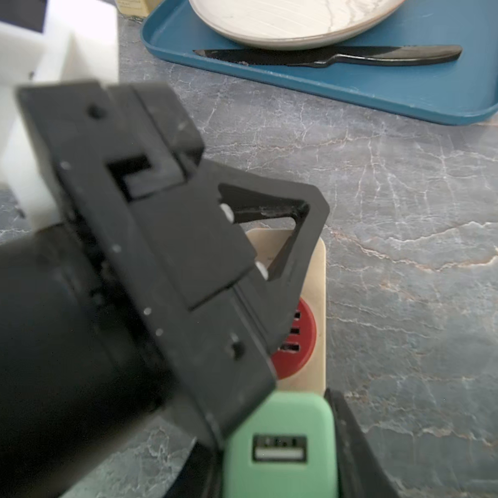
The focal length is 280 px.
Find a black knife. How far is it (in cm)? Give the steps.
Pixel: (416, 54)
Edges: (213, 59), (460, 54)
Span in pixels = sqrt((460 - 213)**2 + (59 - 54)**2) = 247 px
Actual span ~ 19.6 cm
Distance = focal length * actual span / span in pixels = 280 * 19.6 / 247 = 22.2 cm
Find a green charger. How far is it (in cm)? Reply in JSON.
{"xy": [272, 470], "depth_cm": 6.6}
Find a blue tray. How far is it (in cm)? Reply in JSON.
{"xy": [457, 92], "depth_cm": 20.2}
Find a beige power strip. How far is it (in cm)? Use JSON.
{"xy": [307, 380], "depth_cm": 11.7}
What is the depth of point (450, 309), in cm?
14.7
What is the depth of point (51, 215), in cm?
6.6
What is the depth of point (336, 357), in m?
0.143
